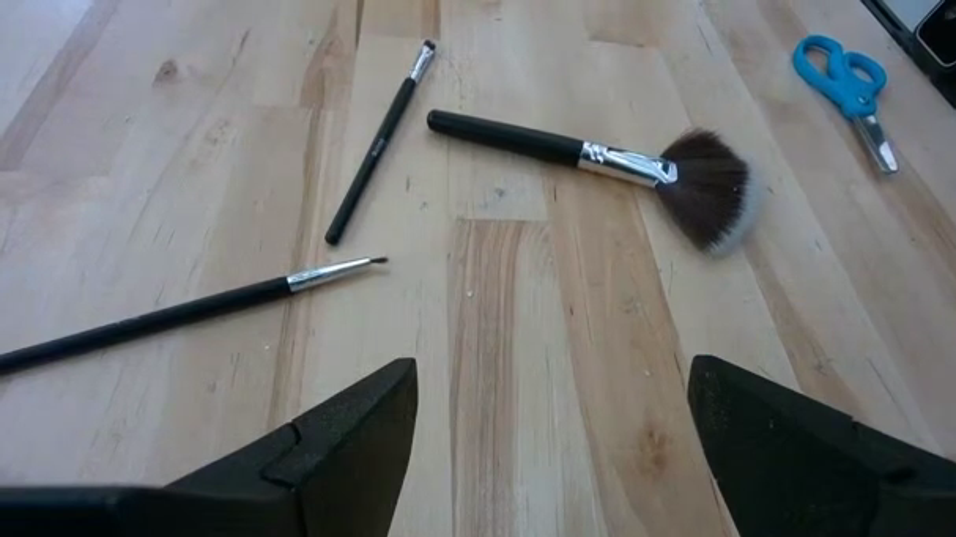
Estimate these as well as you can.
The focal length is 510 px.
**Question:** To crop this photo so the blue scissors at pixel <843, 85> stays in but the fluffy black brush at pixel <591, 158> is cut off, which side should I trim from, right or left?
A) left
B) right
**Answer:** A

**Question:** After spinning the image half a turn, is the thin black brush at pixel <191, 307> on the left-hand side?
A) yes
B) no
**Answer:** B

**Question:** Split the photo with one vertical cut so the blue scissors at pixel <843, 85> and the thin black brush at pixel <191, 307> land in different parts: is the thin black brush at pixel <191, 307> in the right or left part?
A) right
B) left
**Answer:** B

